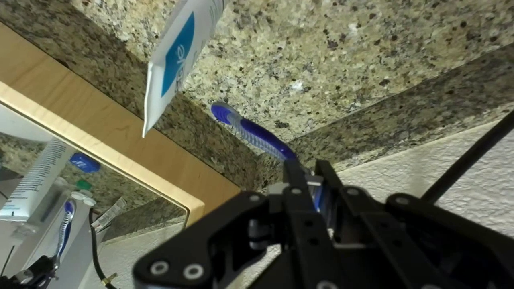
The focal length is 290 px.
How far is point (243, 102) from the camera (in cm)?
42.2
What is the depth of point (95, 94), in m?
0.328
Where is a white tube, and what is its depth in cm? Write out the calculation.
Location: (33, 188)
Edge pixels: (25, 175), (47, 191)
Span in the image = √((47 − 25)² + (191 − 175)²) = 27 px
True span ≈ 3.9 cm
Distance = focal length × true span / span in the image = 290 × 3.9 / 27 = 41.9 cm
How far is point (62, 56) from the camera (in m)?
0.315
